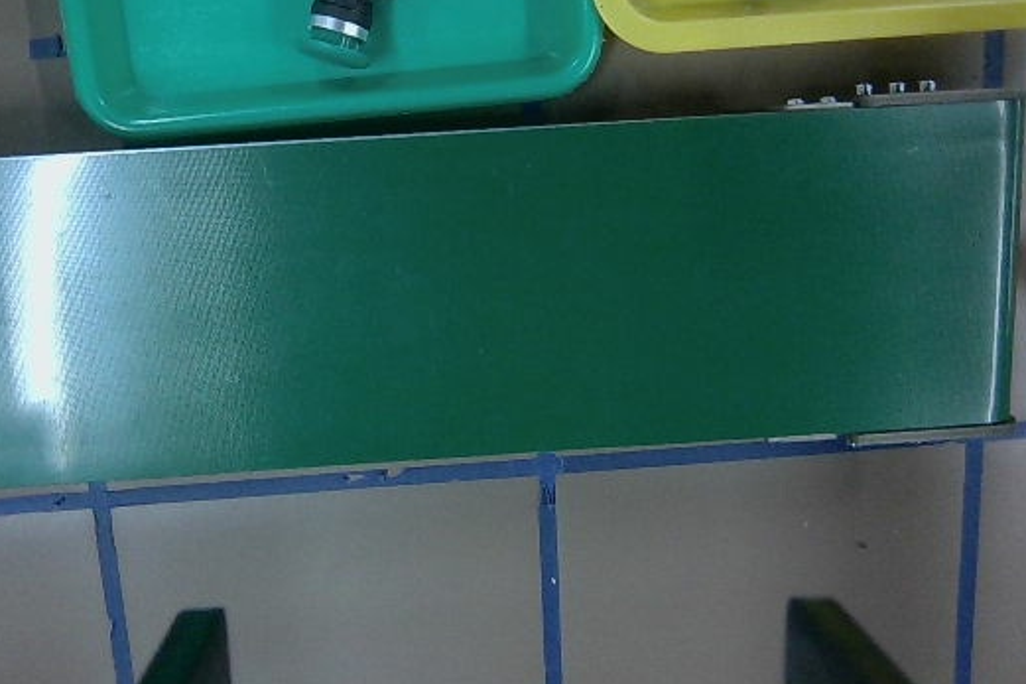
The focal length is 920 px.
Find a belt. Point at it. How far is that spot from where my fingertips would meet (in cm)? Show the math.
Where the fingertips would meet: at (500, 623), depth ≈ 16.0 cm
Belt: at (390, 314), depth ≈ 41.0 cm
Forward = object depth - fingertip depth = 41.0 - 16.0 = 25.0 cm
Right of the fingertips ≈ -3.1 cm
Down from the fingertips ≈ -4.8 cm
Straight-line distance = √(forward² + right² + down²) = √(25.0² + (-3.1)² + (-4.8)²) = 25.6 cm
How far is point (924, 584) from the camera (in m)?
0.52
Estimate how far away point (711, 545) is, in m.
0.51
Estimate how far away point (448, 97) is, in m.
0.44
